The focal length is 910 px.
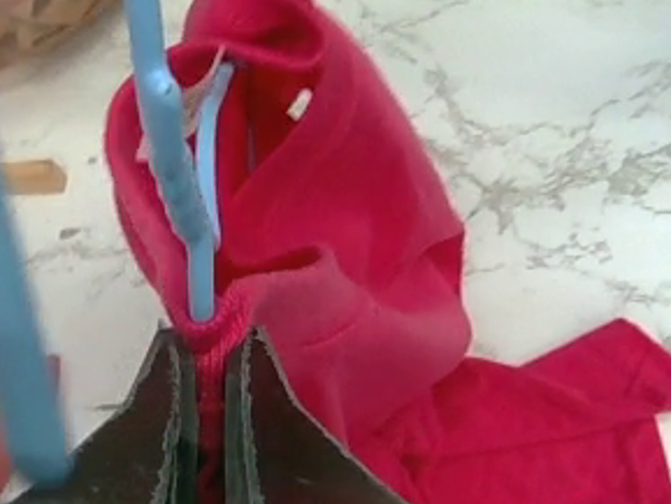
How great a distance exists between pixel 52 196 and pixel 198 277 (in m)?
0.490

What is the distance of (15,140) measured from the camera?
2.049ft

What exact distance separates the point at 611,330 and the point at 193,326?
373 mm

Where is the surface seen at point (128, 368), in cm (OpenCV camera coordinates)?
(-12.3, 6.9, 53.0)

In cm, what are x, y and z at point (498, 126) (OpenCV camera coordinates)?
(9.3, -7.3, 54.4)

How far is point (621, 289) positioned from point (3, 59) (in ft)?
1.484

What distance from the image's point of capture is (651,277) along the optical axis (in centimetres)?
48.8

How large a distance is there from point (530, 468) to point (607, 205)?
15.0 cm

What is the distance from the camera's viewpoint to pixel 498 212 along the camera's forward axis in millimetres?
522

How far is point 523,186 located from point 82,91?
1.025 feet

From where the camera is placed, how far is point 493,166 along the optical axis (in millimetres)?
535

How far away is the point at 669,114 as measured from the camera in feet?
1.722

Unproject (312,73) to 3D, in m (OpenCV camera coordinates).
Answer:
(-0.006, -0.045, 0.228)

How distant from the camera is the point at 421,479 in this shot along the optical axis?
1.495ft

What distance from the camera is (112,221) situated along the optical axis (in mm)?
576

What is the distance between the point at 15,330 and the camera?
79mm

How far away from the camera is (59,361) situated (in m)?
0.542

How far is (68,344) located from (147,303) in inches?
2.19
